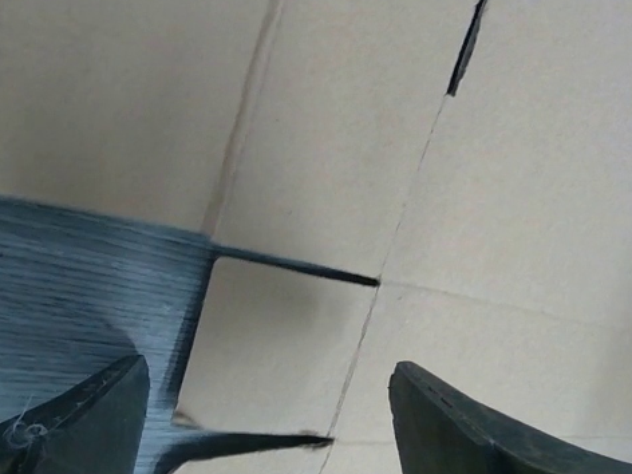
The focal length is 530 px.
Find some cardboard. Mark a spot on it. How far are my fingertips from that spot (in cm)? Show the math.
Where the fingertips would meet: pixel (263, 363), depth ~ 14.9 cm
Cardboard: pixel (280, 331), depth ~ 16.7 cm
Forward = object depth - fingertip depth = 16.7 - 14.9 = 1.8 cm
Right of the fingertips ~ 0.5 cm
Down from the fingertips ~ -0.8 cm
Straight-line distance = sqrt(forward**2 + right**2 + down**2) = sqrt(1.8**2 + 0.5**2 + (-0.8)**2) = 2.0 cm
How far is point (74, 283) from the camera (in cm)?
13.1
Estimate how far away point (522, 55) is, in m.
0.177
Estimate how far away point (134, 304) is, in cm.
14.2
